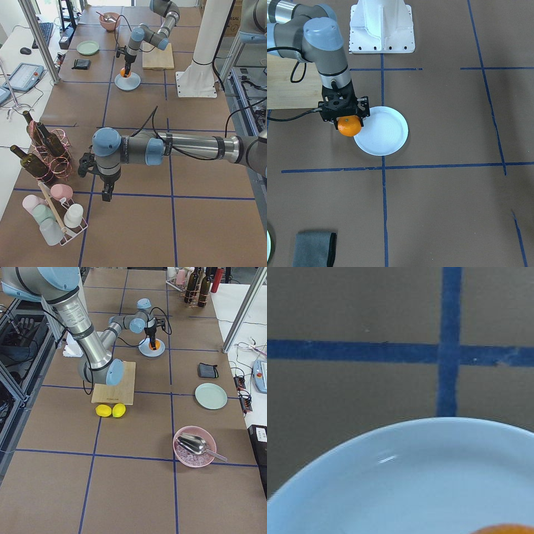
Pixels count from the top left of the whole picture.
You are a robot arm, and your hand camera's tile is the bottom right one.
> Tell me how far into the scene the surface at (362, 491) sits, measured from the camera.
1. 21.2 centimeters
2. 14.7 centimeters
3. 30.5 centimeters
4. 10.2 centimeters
1.
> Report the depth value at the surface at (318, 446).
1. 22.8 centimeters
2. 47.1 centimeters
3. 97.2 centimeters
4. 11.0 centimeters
1.
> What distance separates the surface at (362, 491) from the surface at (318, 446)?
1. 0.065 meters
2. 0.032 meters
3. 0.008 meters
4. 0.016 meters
2.
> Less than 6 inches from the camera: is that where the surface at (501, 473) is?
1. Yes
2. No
2.
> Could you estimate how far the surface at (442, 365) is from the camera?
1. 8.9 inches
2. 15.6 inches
1.
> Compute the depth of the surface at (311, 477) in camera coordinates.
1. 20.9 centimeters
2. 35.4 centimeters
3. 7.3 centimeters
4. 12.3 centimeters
1.
